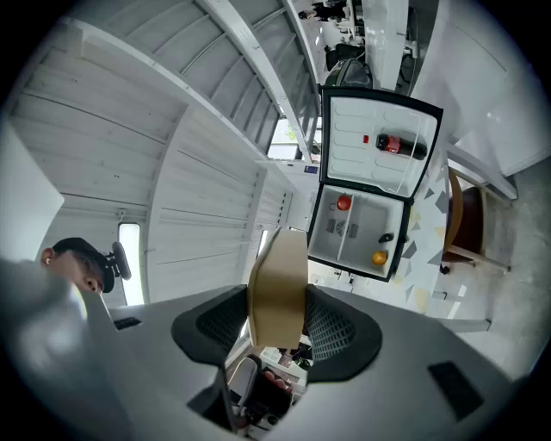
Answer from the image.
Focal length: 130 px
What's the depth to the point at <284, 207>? 161.4 in
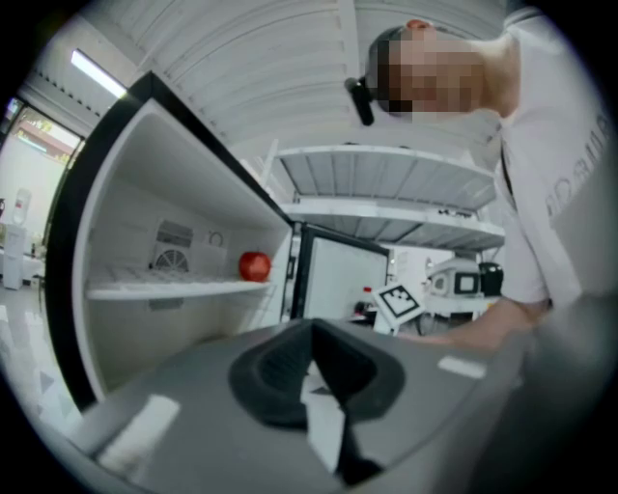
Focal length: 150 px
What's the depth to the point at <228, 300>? 15.1 in
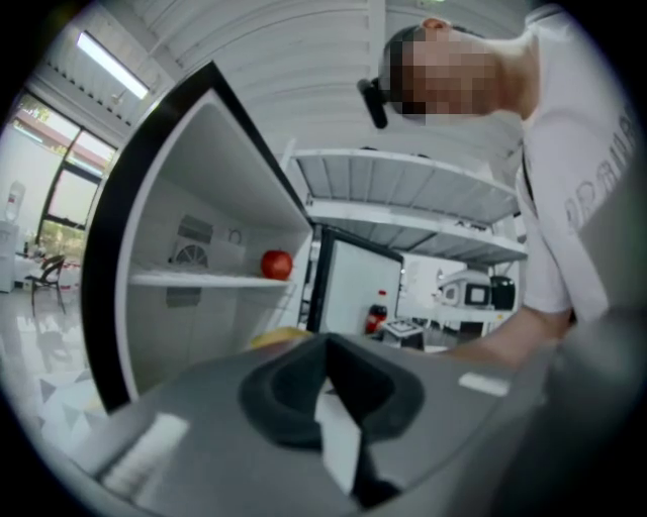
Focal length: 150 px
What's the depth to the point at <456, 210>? 42.0 in
